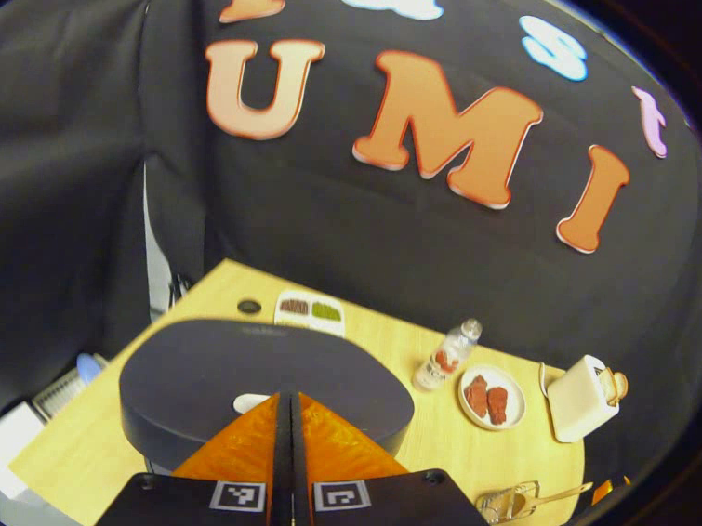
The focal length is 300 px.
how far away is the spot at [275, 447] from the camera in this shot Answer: 0.085 m
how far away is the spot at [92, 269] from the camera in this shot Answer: 0.723 m
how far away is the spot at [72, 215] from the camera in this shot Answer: 0.542 m
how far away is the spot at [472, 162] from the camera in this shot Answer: 0.542 m
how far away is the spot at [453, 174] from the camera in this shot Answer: 0.564 m
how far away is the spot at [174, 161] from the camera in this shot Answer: 0.785 m
